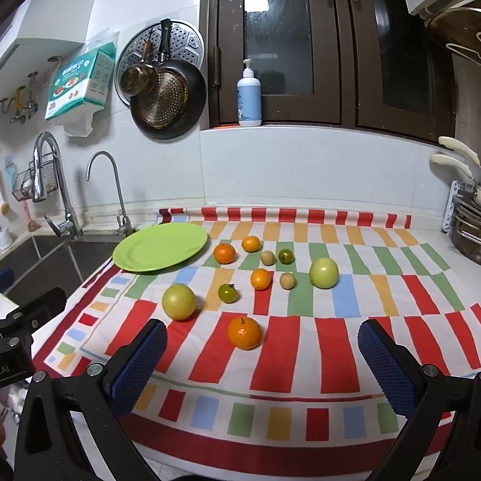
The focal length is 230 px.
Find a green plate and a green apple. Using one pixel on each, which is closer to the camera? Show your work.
Green plate: at (160, 246), depth ≈ 49.5 cm
Green apple: at (323, 273), depth ≈ 35.0 cm
Depths: 35.0 < 49.5
Closer to the camera: green apple
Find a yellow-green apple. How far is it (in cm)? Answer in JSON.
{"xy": [179, 301], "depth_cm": 28.7}
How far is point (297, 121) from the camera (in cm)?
55.4
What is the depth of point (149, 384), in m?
0.209
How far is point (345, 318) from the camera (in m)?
0.301
